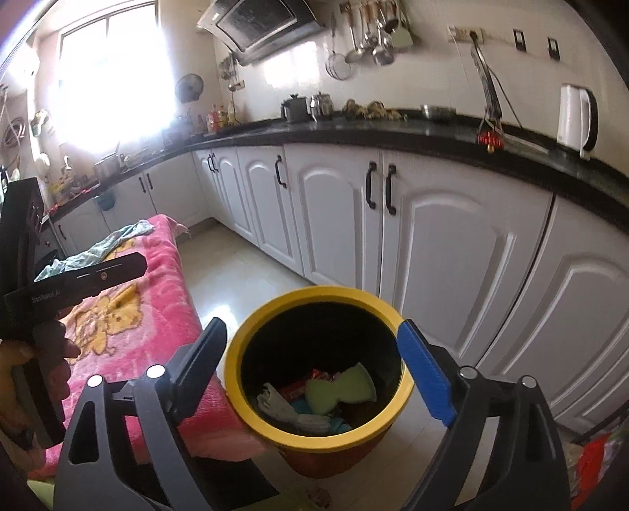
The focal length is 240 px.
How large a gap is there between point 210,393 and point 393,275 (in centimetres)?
57.6

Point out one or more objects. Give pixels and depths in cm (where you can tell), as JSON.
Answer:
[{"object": "yellow-rimmed bin", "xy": [236, 345], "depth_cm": 33.8}, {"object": "red wrapper", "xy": [297, 389], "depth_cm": 42.9}, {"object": "black counter", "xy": [393, 134], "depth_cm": 43.7}, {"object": "greenish cloth", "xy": [98, 251]}, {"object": "pink blanket", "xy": [154, 306], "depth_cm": 34.9}]

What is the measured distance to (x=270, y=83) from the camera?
1383 millimetres

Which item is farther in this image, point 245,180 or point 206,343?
point 245,180

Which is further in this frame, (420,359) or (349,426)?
(349,426)

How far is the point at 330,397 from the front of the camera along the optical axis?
0.402 meters

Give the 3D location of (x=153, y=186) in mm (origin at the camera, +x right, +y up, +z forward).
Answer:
(-1181, 540, 1455)

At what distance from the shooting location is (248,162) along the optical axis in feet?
3.279

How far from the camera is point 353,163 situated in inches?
22.99

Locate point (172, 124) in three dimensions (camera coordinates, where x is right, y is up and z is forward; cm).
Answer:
(-129.8, 124.4, 170.1)

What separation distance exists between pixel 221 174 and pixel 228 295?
726 millimetres

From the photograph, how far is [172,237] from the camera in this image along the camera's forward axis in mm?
637

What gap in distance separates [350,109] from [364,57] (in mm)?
330

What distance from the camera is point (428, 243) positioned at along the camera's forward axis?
525 mm

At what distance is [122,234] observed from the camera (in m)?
0.642

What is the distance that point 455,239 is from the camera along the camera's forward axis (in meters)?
0.462

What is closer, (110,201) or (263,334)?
(263,334)

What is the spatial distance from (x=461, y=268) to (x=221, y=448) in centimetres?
56.1
